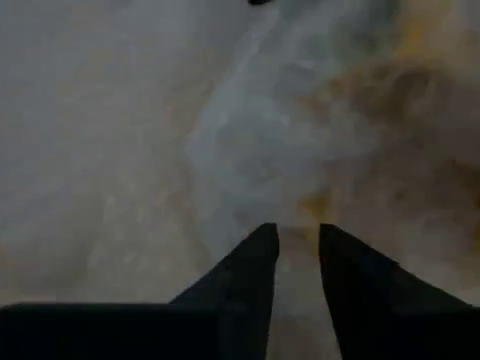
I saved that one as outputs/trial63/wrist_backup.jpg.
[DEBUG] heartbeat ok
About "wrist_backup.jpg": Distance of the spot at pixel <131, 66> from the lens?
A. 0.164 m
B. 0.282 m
A. 0.164 m
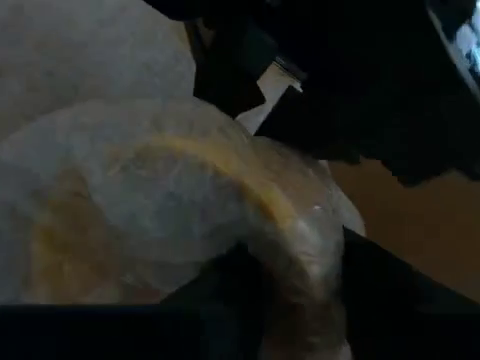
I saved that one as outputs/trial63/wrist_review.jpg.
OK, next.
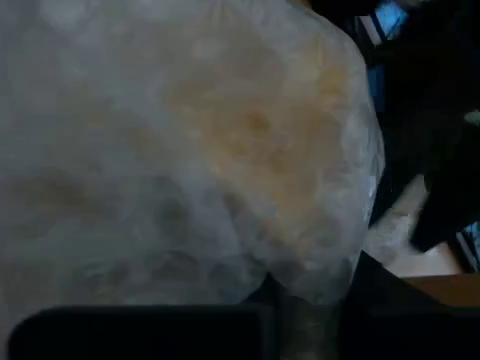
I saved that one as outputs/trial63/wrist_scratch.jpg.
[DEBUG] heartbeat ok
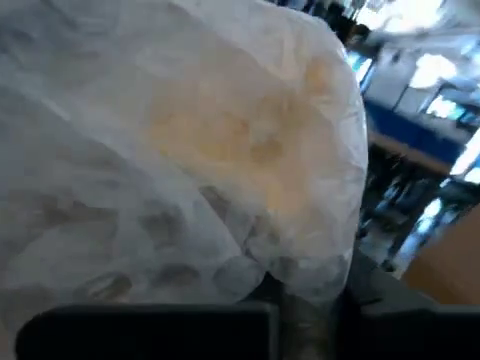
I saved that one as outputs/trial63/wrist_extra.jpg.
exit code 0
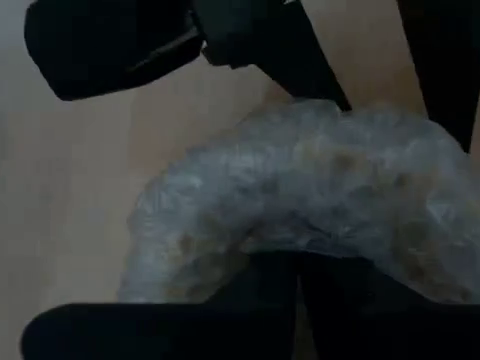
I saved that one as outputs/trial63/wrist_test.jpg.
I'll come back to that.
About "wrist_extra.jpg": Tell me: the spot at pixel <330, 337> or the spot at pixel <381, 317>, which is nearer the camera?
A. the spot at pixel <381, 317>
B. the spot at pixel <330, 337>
A. the spot at pixel <381, 317>
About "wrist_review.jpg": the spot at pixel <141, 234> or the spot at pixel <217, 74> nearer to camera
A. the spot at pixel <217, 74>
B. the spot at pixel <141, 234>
B. the spot at pixel <141, 234>
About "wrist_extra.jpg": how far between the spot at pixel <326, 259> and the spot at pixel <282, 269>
0.010 m.
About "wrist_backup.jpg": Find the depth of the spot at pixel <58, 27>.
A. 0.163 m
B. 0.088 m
A. 0.163 m
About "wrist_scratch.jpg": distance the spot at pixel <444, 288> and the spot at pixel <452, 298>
0.017 m.
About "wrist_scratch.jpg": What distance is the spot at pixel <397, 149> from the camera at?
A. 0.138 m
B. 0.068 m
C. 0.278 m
A. 0.138 m
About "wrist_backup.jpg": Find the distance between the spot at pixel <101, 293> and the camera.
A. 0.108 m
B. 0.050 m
A. 0.108 m
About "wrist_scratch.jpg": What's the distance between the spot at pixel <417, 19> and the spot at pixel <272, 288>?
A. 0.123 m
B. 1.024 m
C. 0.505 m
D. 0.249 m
A. 0.123 m
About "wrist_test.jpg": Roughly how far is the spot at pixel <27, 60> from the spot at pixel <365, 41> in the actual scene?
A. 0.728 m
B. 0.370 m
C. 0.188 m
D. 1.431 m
C. 0.188 m
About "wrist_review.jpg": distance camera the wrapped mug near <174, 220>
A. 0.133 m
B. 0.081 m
B. 0.081 m
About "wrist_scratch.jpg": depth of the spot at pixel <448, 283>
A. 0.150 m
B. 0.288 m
B. 0.288 m
